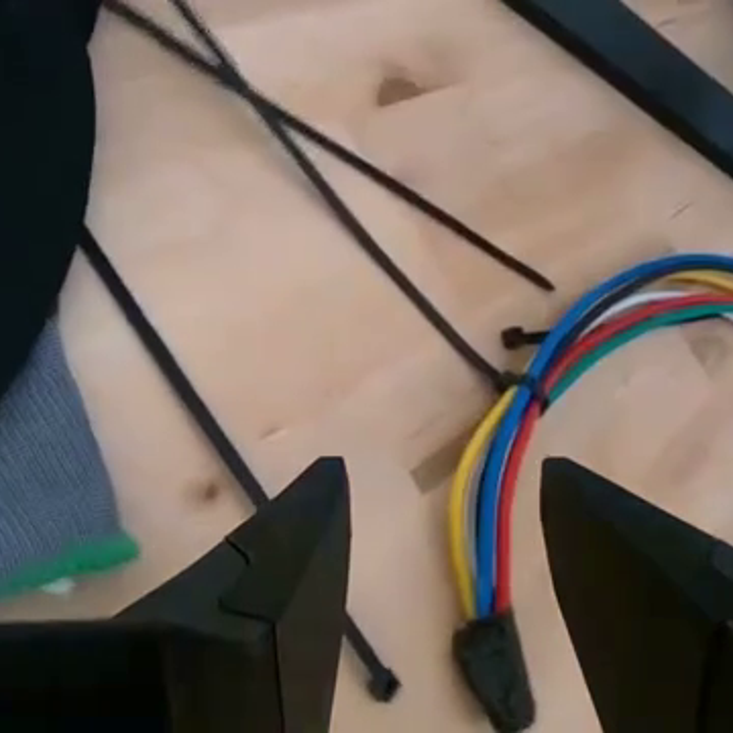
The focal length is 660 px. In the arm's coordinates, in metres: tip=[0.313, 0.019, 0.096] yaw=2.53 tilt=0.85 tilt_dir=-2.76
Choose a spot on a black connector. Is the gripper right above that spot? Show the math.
Black connector: pixel (489, 648)
Going straight down, the gripper lands at: (246, 536)
Error right in the image ≈ 0.080 m
Error up in the image ≈ -0.032 m
Image right, in the arm's axes = (cos(yaw), sin(yaw)) = (cos(2.53), sin(2.53)) = (-0.819, 0.574)
Image up, in the arm's axes = (-sin(yaw), cos(yaw)) = (-0.574, -0.819)
Move = error right · image right + error up · image up = 0.080 · (-0.819, 0.574) + (-0.032) · (-0.574, -0.819) = (-0.047, 0.072) m
Target = tip + move = (0.313, 0.019) + (-0.047, 0.072) = (0.266, 0.091) m
Length of the move = √((-0.047)² + 0.072²) = 0.086 m
Lined up (within 0.02 m)? 0.086 ≥ 0.02, so no
